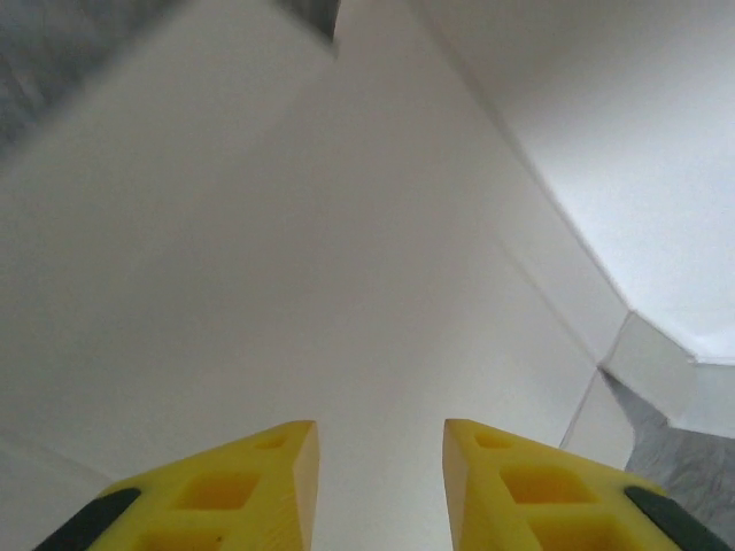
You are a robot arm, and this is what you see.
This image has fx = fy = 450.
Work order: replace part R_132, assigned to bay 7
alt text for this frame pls Gripper over folded white card
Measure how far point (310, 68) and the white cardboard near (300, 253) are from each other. 6 cm
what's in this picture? Two yellow gripper fingers with dark inserts point at a creased, pale cardboard-like sheet lying on a grey surface.
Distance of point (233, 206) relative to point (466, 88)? 10 cm
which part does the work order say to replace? The work order says to replace part R_132.
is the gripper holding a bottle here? No, there's nothing between the fingers.
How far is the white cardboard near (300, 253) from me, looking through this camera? 14 cm
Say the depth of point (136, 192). 12 cm
